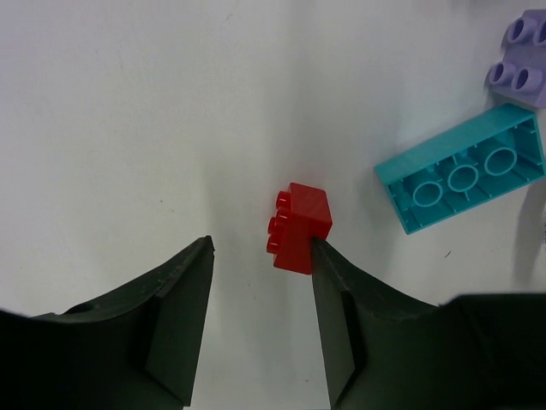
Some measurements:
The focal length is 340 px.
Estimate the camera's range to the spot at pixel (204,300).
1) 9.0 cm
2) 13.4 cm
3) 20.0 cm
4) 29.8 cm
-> 2)
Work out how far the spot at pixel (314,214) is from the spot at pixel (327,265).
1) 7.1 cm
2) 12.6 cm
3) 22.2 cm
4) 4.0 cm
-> 4)
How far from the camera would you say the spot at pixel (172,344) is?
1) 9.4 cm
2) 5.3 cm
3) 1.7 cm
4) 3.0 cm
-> 1)
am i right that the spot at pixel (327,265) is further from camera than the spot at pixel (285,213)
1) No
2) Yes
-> 1)
